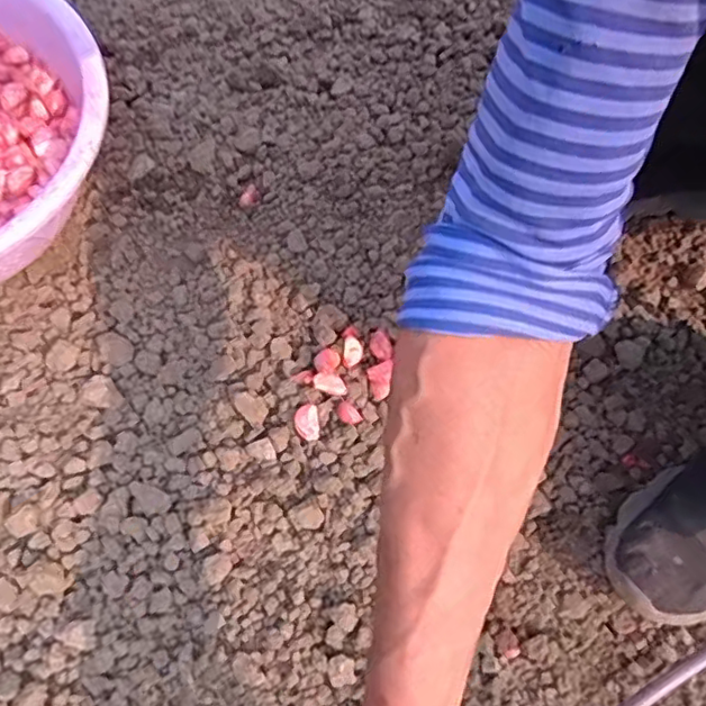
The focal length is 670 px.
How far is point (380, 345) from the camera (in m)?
0.604
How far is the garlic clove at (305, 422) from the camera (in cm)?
57.3
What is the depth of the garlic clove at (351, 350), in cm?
60.5
